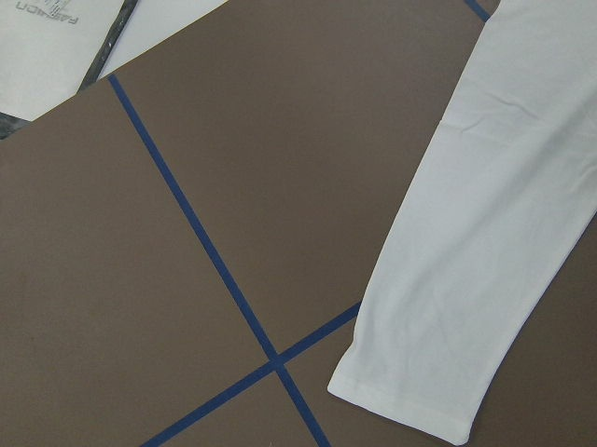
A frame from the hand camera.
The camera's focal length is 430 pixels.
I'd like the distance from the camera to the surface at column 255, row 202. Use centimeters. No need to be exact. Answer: ~47 cm
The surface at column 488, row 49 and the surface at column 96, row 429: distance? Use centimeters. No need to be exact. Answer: ~57 cm
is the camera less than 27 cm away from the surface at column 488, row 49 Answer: no
